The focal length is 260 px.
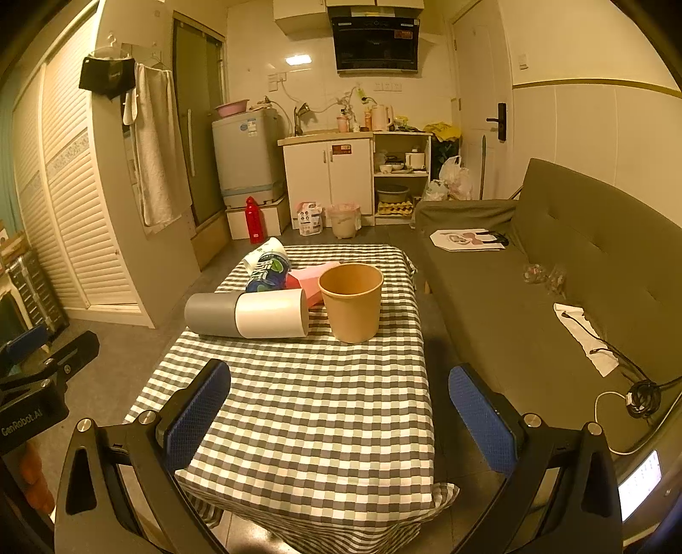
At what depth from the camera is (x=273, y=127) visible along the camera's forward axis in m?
1.87

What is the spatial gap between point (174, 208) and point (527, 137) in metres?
2.05

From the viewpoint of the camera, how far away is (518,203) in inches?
41.04

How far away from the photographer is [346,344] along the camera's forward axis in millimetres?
373

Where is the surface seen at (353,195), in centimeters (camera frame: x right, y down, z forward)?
(9.8, -74.2, 206.4)

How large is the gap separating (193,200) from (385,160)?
5.247ft

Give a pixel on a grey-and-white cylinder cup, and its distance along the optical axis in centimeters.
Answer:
[247,315], 35.5 centimeters

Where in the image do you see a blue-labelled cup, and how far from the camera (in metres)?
(268, 273), 0.429 metres

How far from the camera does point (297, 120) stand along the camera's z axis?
2024 millimetres

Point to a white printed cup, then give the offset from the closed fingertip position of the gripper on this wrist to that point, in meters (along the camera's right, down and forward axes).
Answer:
[260, 254], offset (-0.167, -0.102, 0.391)

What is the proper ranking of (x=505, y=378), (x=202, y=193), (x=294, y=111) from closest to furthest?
(x=505, y=378) < (x=202, y=193) < (x=294, y=111)

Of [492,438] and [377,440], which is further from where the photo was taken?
[377,440]

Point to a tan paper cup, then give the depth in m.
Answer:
(351, 301), 0.325 m

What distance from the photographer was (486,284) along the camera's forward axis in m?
0.83

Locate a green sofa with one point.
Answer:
[579, 273]

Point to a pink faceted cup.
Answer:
(304, 281)

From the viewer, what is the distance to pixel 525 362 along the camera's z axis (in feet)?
1.74

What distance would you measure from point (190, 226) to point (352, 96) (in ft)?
5.81

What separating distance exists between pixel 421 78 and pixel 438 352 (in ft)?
7.63

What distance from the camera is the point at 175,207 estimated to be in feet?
4.33

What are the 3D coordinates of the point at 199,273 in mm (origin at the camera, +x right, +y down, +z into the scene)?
(-1002, -87, 1667)

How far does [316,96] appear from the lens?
1940 mm

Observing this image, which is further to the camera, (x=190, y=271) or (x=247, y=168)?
(x=247, y=168)
